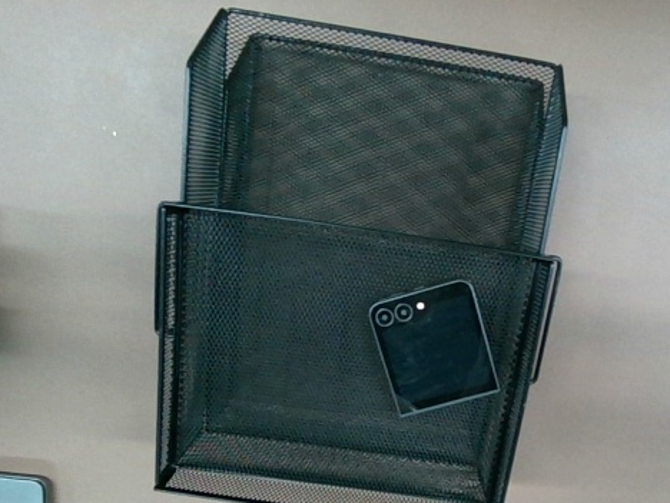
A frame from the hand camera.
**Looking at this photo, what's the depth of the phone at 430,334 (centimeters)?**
37.0

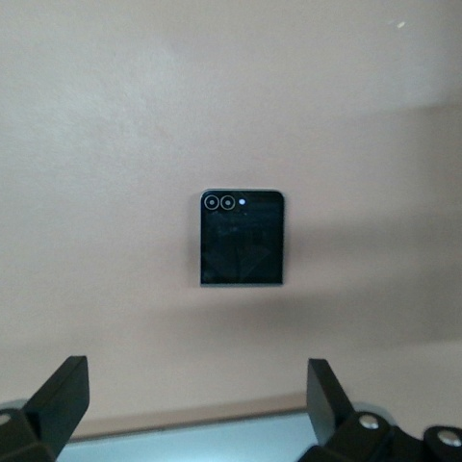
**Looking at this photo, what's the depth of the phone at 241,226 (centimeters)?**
31.6

